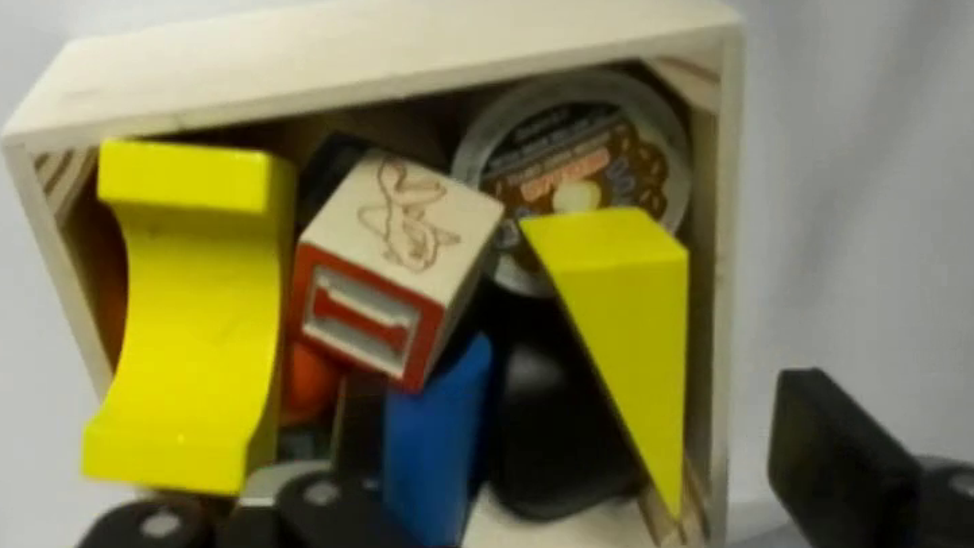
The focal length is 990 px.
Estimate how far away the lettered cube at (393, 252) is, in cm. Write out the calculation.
True size ≈ 4.0 cm
Endpoints: (339, 358), (435, 172)
Size in pixels = √((435 - 339)² + (358 - 172)²) = 209 px
Distance = focal length · true size / size in pixels = 990 · 4.0 / 209 = 18.9 cm
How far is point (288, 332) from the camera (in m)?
0.193
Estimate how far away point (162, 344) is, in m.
0.183
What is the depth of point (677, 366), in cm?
19.4
